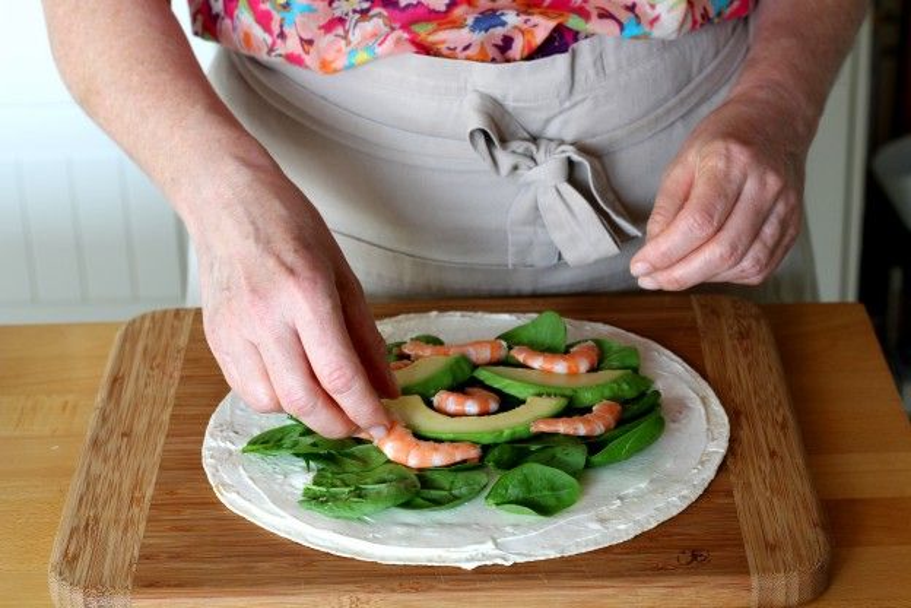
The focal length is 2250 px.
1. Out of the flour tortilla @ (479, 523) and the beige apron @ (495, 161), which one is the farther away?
The beige apron.
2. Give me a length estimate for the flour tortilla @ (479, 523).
0.27 m.
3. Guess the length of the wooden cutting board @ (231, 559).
0.39 m.
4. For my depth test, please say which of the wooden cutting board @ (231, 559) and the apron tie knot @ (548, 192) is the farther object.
The apron tie knot.
